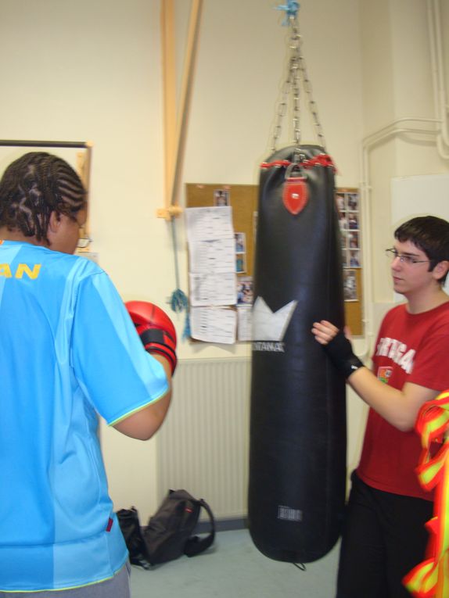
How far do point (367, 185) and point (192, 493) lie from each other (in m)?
2.12

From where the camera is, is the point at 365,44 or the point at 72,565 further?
the point at 365,44

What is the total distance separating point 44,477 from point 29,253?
15.0 inches

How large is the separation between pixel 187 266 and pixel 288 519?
73.4 inches

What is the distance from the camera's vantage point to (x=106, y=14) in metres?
2.95

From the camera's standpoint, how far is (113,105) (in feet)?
9.71

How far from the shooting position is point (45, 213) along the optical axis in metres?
0.95

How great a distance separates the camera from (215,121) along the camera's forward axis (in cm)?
310

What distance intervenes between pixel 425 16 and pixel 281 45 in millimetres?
847

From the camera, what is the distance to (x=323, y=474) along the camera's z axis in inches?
54.5

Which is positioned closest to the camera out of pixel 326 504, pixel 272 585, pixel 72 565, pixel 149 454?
pixel 72 565

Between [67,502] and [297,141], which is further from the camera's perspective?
[297,141]

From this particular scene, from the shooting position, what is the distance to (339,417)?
144 cm

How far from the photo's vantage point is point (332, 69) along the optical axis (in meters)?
3.29

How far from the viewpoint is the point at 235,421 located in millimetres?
3031

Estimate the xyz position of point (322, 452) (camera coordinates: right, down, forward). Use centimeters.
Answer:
(26, 41, 139)

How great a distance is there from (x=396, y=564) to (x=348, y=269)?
2051mm

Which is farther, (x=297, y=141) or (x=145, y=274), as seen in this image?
(x=145, y=274)

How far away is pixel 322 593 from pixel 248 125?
2.51 metres

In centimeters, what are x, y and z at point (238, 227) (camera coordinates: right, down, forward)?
(8, -42, 307)

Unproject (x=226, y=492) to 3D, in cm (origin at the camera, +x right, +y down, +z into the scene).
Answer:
(1, 112, 302)

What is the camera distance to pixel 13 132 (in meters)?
2.84

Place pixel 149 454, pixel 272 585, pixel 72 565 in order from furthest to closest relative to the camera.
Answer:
1. pixel 149 454
2. pixel 272 585
3. pixel 72 565
